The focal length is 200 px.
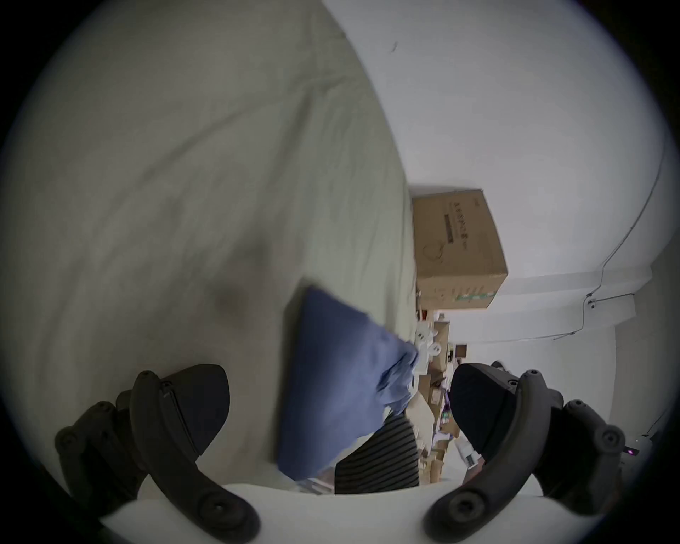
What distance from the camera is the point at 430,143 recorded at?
0.85m

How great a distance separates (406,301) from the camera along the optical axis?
24.32 inches

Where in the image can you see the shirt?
[330,375]

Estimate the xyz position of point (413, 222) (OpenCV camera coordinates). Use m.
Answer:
(0.443, -0.306, 1.138)

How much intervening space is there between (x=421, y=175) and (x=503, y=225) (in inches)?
32.89

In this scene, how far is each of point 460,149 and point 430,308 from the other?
3.399 feet

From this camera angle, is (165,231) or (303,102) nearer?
(165,231)

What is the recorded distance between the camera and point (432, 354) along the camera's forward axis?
1009mm

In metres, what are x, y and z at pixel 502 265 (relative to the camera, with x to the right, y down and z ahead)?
(0.810, -0.039, 0.793)

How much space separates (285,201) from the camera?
0.14m

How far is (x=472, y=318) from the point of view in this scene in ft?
8.88

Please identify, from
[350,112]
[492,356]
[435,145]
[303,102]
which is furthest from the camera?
[492,356]

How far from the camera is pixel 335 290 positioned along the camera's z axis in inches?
7.78

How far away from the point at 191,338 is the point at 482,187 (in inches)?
57.73

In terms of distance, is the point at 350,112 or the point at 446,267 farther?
the point at 446,267

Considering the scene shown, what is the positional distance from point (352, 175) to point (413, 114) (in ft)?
2.81

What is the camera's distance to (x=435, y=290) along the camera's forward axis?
1050 mm

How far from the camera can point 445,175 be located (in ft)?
3.33
